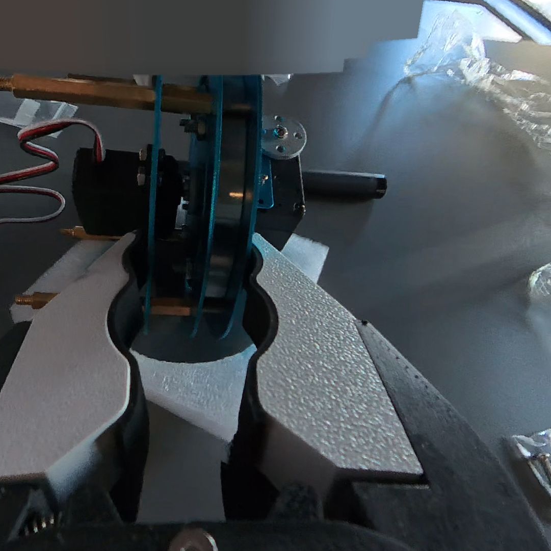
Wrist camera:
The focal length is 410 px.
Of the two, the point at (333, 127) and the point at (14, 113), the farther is the point at (333, 127).
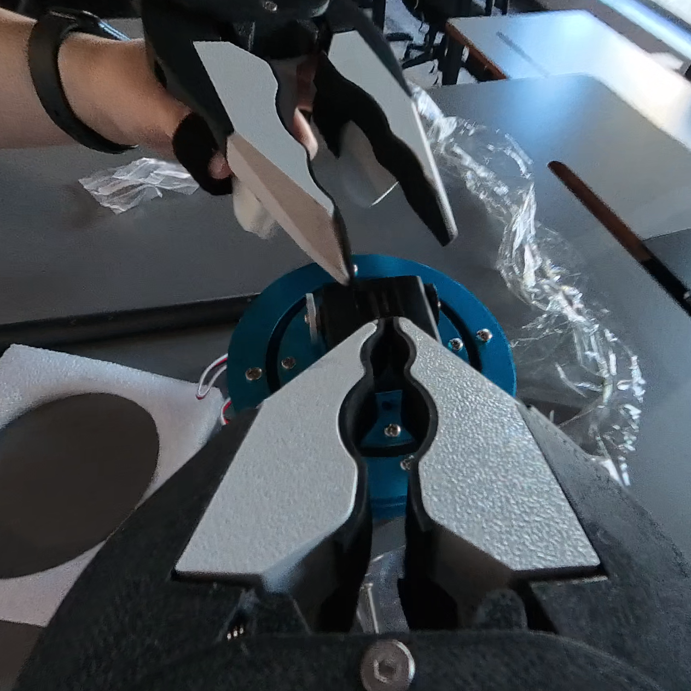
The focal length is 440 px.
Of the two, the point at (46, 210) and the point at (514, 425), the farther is the point at (46, 210).
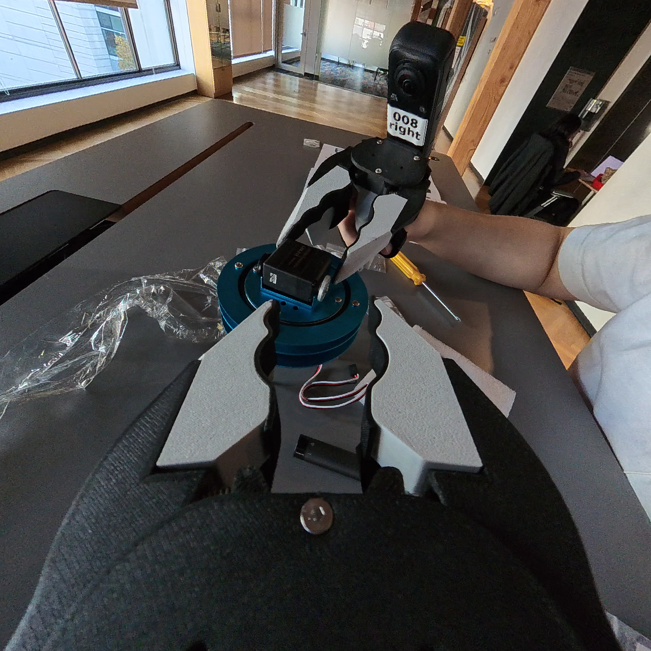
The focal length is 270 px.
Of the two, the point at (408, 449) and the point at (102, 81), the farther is the point at (102, 81).
